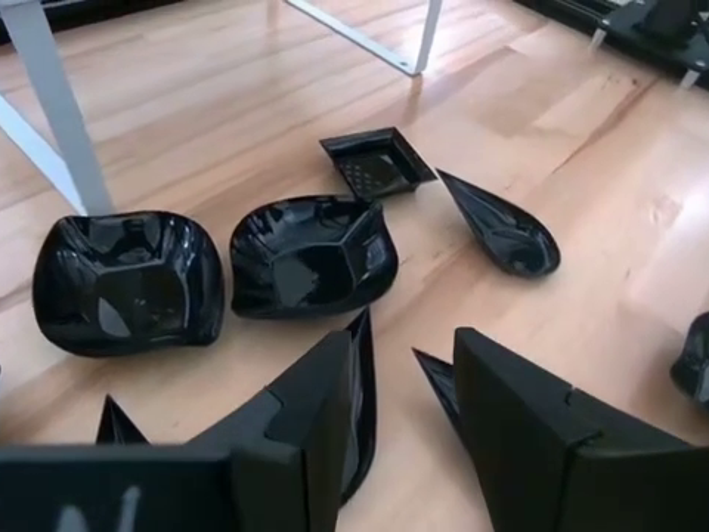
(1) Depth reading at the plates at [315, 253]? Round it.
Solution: 0.28 metres.
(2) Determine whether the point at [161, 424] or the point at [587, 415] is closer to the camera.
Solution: The point at [587, 415].
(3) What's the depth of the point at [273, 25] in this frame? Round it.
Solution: 0.48 metres.
